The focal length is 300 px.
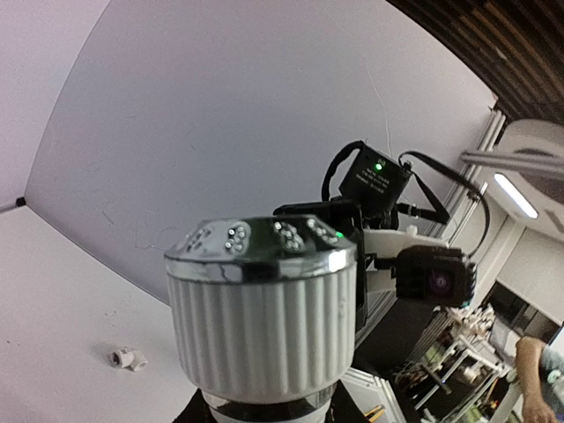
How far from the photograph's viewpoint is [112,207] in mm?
701

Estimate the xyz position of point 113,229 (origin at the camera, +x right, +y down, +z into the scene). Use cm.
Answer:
(-42.4, 6.2, 71.1)

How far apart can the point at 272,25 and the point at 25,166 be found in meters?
0.766

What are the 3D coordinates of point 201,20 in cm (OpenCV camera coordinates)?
(-17.5, -44.4, 61.1)

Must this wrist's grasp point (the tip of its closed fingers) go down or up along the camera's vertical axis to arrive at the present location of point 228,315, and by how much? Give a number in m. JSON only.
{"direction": "up", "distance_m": 0.030}

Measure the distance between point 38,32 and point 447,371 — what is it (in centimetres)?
229.2

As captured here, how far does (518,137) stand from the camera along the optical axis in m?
2.058

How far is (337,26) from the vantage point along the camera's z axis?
616mm

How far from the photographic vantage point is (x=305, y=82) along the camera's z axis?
2.126 feet

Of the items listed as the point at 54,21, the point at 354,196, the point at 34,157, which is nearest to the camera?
the point at 354,196

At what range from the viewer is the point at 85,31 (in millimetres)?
585

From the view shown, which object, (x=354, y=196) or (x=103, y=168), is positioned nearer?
(x=354, y=196)

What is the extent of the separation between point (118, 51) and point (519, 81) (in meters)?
2.700

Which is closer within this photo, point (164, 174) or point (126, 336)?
point (126, 336)

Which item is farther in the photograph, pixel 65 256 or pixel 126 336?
pixel 65 256

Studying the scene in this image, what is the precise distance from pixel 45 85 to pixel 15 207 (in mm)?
373

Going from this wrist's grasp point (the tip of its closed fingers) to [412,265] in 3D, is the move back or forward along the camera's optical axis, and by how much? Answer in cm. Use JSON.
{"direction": "forward", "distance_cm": 9.7}

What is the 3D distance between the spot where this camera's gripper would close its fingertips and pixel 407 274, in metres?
0.137

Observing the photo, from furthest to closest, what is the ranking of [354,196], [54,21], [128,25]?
1. [128,25]
2. [54,21]
3. [354,196]

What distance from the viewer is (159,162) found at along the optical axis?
26.96 inches

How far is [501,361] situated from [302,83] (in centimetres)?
236.8

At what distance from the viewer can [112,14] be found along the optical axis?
0.599 m

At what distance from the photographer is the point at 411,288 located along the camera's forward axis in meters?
0.192

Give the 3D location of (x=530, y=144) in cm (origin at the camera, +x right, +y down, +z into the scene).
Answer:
(217.4, -51.9, 187.2)

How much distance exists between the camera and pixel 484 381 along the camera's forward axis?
1.567m

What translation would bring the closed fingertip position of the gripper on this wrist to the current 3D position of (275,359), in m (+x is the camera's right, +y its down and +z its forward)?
(0.000, -0.020, -0.038)

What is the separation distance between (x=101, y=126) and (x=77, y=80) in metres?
0.157
